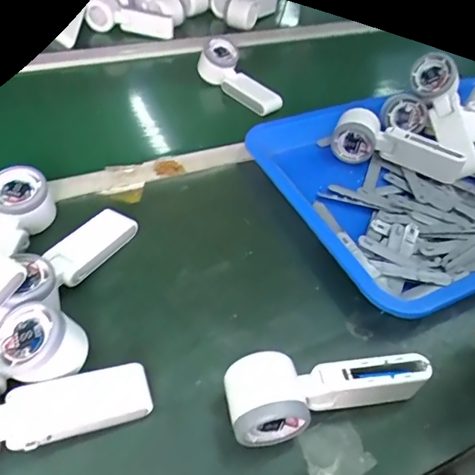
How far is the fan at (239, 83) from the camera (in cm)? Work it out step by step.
Edge pixels: (205, 45), (268, 114)
Actual span ≈ 14.5 cm
Apparent span = √((268 - 205)² + (114 - 45)²) = 93 px
Focal length ≈ 440 px
Distance = focal length × actual span / apparent span = 440 × 14.5 / 93 = 68.6 cm
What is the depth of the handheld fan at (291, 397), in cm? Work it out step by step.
Edge pixels: (231, 424), (427, 359)
Actual span ≈ 16.8 cm
Apparent span = √((427 - 231)² + (424 - 359)²) = 206 px
Distance = focal length × actual span / apparent span = 440 × 16.8 / 206 = 35.9 cm
